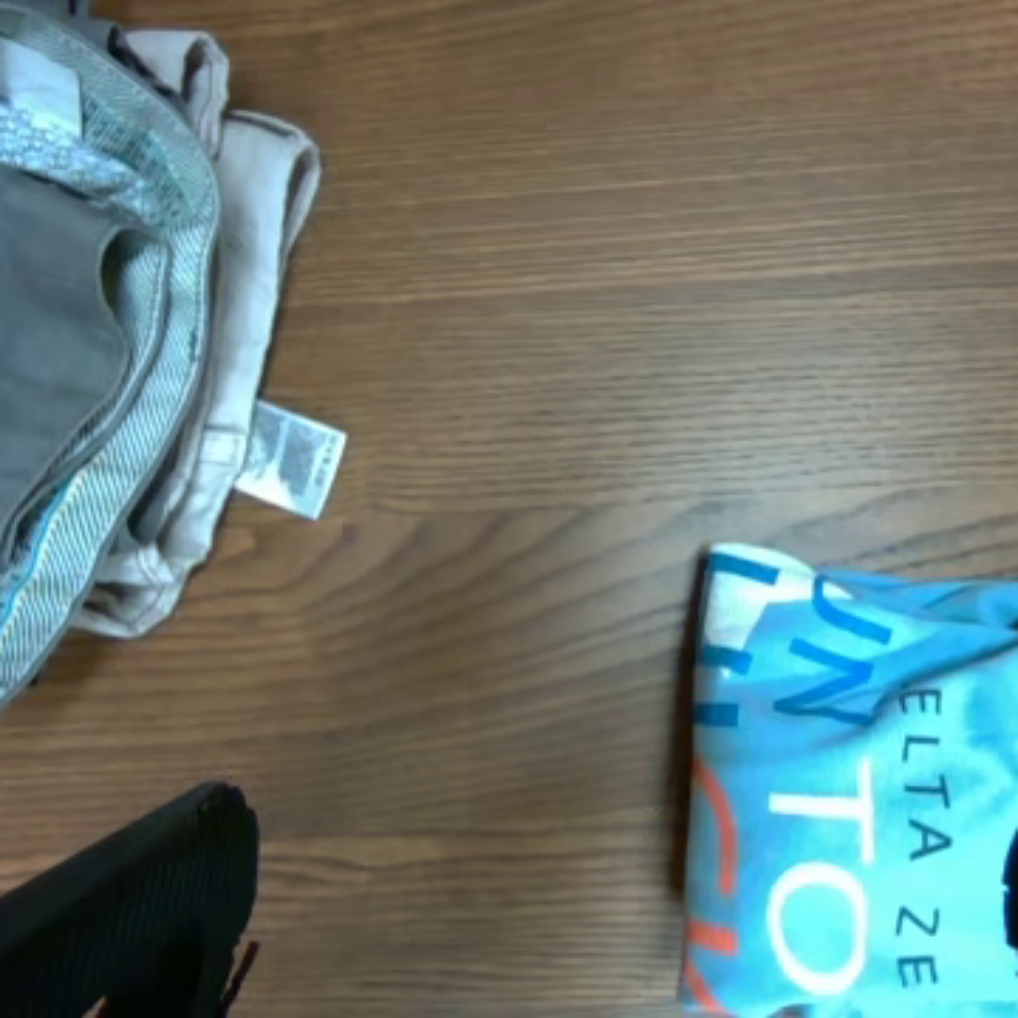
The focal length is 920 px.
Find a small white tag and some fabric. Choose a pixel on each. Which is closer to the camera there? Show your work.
Small white tag: at (292, 448), depth: about 36.4 cm
Fabric: at (914, 708), depth: about 30.2 cm
Comparison: 30.2 < 36.4
Answer: fabric
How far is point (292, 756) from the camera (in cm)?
35.7
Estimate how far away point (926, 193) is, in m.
0.386
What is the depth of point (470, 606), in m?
0.364
